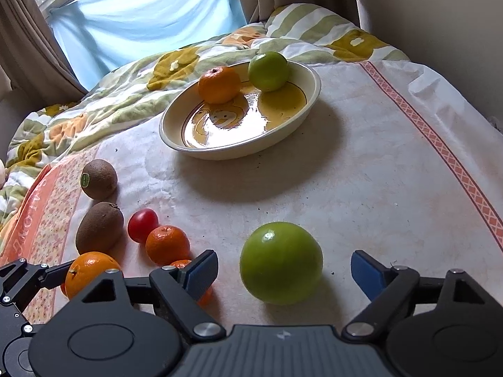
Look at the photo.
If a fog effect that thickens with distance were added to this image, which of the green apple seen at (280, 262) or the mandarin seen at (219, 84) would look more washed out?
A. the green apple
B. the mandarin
B
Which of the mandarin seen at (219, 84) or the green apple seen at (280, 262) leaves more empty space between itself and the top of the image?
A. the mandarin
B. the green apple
B
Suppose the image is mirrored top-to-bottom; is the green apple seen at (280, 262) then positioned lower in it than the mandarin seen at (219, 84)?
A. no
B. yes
A
